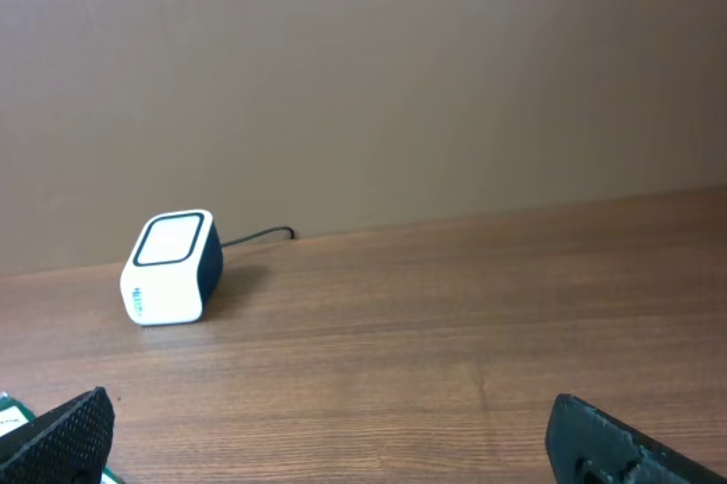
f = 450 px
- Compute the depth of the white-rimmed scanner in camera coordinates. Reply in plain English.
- Somewhere near 0.476 m.
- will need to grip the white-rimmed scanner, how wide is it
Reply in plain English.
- About 0.107 m.
